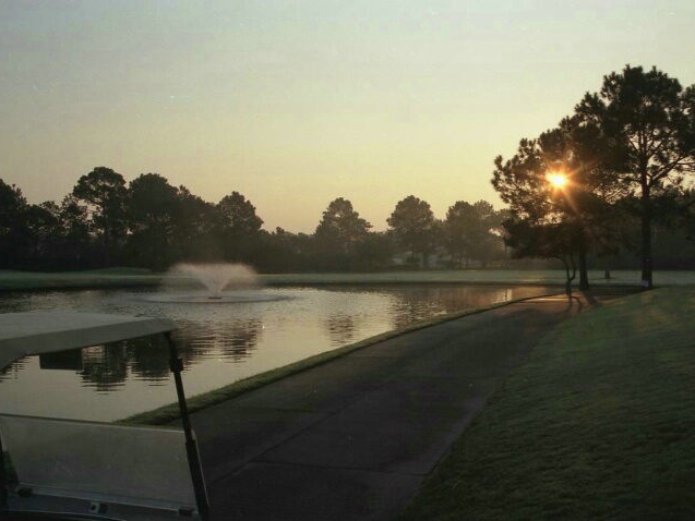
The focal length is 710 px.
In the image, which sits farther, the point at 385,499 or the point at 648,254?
the point at 648,254

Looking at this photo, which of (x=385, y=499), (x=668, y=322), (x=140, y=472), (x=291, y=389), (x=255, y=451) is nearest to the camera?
(x=140, y=472)

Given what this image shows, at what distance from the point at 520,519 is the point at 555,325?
706 inches

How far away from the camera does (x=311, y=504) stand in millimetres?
6398

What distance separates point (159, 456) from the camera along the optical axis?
417 centimetres

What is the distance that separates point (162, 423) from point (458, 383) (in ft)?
17.2

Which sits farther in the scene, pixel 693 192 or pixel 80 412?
pixel 693 192

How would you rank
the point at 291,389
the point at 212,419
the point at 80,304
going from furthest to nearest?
the point at 80,304
the point at 291,389
the point at 212,419

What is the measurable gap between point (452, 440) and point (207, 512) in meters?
4.87

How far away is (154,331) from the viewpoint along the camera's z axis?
155 inches

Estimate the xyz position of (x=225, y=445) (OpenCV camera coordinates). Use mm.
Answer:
(-1455, 2202, 8402)

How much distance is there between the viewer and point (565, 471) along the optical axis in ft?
21.6

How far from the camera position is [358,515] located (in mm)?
6138

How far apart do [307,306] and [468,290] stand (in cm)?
2159

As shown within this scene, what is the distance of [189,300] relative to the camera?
138ft

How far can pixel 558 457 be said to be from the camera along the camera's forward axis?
7.10 metres

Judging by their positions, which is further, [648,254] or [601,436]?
[648,254]

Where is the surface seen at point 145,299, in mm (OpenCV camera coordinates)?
(-12270, 2357, 42833)

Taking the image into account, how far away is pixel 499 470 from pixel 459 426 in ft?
6.94

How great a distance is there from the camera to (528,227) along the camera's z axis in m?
43.8

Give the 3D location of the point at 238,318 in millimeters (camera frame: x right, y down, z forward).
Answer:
(-4592, 2458, 29704)

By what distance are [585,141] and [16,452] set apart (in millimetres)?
39593

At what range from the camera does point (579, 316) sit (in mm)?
25070
